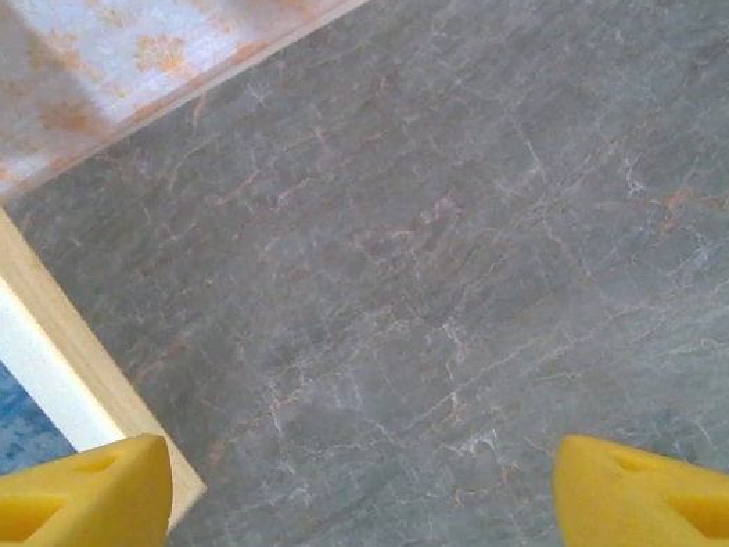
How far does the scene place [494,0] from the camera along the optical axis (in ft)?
1.324

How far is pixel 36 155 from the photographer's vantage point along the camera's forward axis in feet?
2.037

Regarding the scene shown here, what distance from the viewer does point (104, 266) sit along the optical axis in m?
0.536

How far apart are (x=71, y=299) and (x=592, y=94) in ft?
1.670

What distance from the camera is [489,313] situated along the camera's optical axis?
0.346 m

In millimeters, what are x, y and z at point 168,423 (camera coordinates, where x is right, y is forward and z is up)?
(-161, 446, -123)

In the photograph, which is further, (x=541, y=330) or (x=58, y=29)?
(x=58, y=29)

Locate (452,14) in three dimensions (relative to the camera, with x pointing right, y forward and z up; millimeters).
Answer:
(69, 418, 203)

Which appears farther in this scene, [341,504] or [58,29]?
[58,29]

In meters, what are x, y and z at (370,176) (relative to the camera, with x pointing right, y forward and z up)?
(0.005, 0.415, 0.075)

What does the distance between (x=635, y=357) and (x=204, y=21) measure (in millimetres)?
453

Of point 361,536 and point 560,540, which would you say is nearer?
point 560,540

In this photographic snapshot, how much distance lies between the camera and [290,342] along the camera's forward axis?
41.1 cm

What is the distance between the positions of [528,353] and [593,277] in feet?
0.196

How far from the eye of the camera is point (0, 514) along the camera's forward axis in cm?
7.2

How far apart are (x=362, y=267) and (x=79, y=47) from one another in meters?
0.351

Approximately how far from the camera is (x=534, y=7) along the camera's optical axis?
38.6 centimetres

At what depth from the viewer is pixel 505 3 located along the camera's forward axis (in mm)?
398

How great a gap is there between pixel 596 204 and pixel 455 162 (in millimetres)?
101

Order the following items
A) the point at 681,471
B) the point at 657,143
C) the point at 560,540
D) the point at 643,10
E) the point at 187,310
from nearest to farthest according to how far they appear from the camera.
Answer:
the point at 681,471
the point at 560,540
the point at 657,143
the point at 643,10
the point at 187,310

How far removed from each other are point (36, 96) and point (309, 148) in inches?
12.27

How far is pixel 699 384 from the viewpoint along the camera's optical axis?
0.286 metres

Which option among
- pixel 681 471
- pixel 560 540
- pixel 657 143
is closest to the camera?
pixel 681 471
